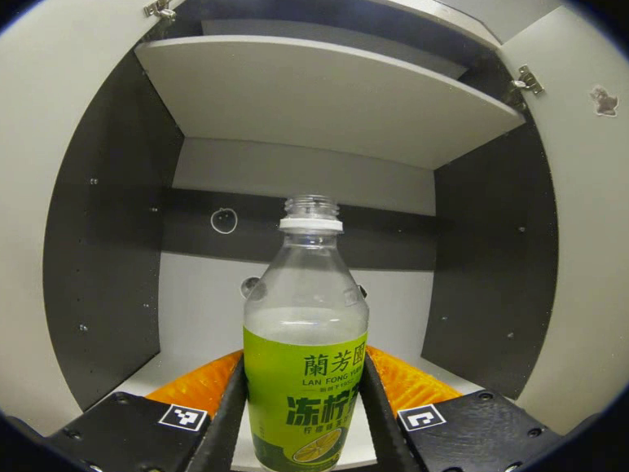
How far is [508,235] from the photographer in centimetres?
28.6

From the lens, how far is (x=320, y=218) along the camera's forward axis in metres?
0.114

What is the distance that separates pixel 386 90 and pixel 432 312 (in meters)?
0.434

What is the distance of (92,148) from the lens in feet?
0.511

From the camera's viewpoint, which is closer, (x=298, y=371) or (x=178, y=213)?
(x=298, y=371)

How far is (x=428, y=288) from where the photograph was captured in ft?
1.502

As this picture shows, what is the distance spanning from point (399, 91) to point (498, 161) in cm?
19.3

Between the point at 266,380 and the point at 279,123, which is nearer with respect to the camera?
the point at 266,380

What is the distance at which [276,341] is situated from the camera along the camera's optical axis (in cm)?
9.7

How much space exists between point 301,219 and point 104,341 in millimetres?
272

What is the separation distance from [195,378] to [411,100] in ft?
1.217

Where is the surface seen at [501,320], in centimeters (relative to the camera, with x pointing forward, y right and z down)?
(27.2, 25.9, 13.2)

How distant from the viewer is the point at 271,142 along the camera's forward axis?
422 millimetres

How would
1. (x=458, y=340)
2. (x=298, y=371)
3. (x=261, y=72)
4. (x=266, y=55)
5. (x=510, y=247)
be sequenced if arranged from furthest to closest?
(x=458, y=340) → (x=510, y=247) → (x=261, y=72) → (x=266, y=55) → (x=298, y=371)

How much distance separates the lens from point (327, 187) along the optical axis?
17.04 inches

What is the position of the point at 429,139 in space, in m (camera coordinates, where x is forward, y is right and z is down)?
(0.366, 0.188, -0.175)

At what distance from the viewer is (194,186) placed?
390 millimetres

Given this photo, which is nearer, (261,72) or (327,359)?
(327,359)

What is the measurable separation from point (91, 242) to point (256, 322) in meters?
0.204

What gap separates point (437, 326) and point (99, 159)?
57.0 cm

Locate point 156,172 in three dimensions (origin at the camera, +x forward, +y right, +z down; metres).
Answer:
(0.315, -0.228, -0.104)

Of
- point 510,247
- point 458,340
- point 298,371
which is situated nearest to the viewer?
point 298,371

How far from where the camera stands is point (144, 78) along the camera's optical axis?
20.3 centimetres
